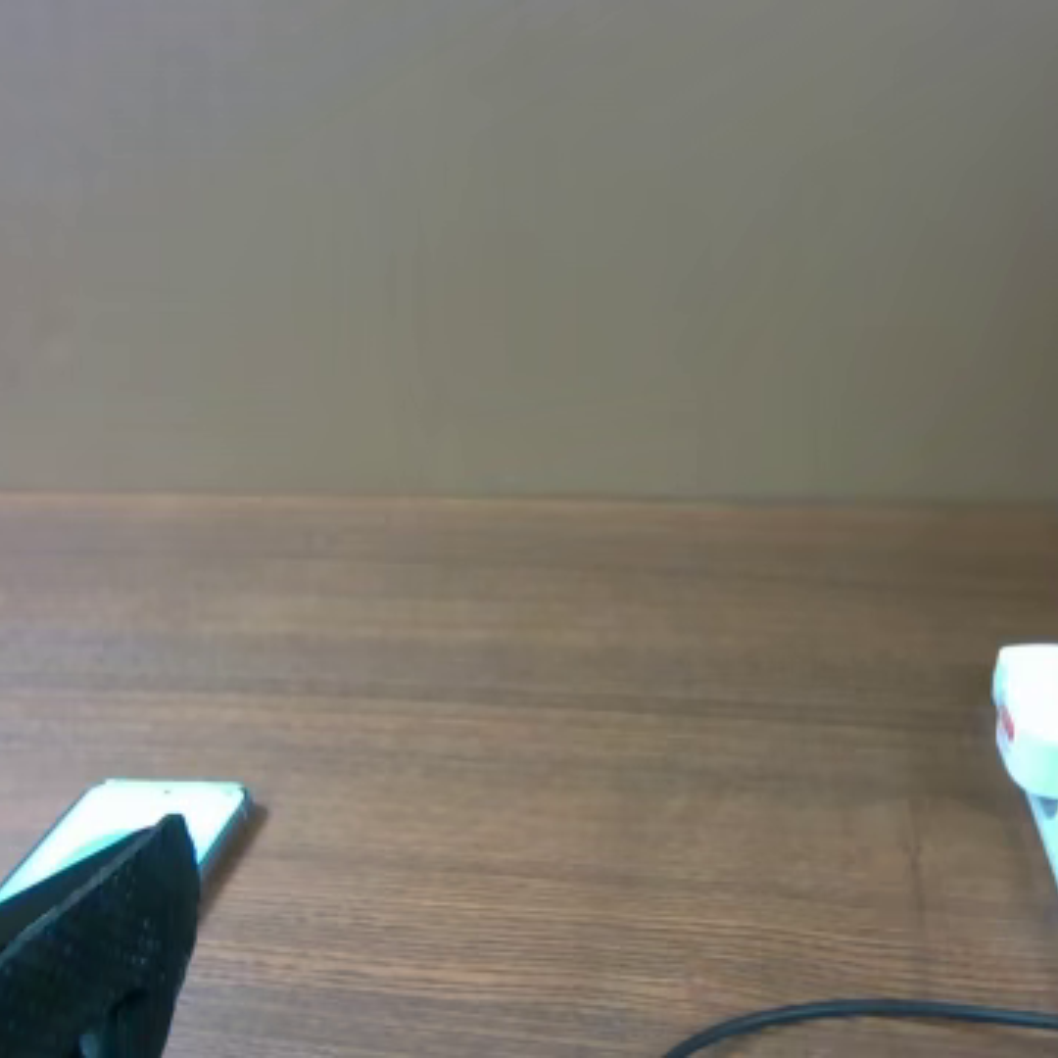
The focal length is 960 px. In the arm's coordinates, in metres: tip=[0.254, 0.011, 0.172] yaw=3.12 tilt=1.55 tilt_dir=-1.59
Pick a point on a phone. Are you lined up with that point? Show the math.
Phone: pixel (121, 806)
Going straight down, the gripper lands: below the picture
Error right in the picture ≈ -0.214 m
Error up in the picture ≈ 0.213 m
Picture right, in the arm's axes = (cos(yaw), sin(yaw)) = (cos(3.12), sin(3.12)) = (-1.000, 0.022)
Picture up, in the arm's axes = (-sin(yaw), cos(yaw)) = (-0.022, -1.000)
Move = error right * picture right + error up * picture up = -0.214 * (-1.000, 0.022) + 0.213 * (-0.022, -1.000) = (0.209, -0.218) m
New position = tip + move = (0.254, 0.011) + (0.209, -0.218) = (0.463, -0.207) m
Distance to move = sqrt(0.209^2 + (-0.218)^2) = 0.302 m
Lined up (within 0.02 m)? 0.302 >= 0.02, so no
